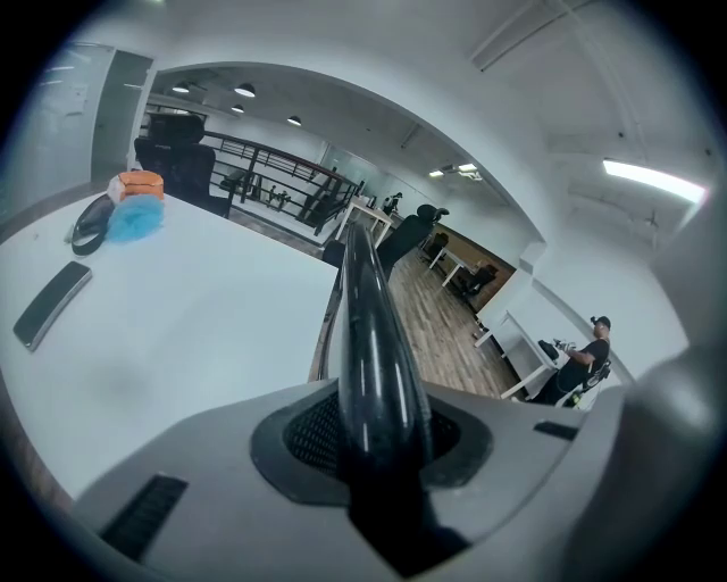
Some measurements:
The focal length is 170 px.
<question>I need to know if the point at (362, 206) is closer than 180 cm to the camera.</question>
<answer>No.</answer>
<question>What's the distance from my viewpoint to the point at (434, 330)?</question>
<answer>226 cm.</answer>
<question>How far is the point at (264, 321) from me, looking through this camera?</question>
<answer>27 cm.</answer>
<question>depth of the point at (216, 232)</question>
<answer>37 cm.</answer>
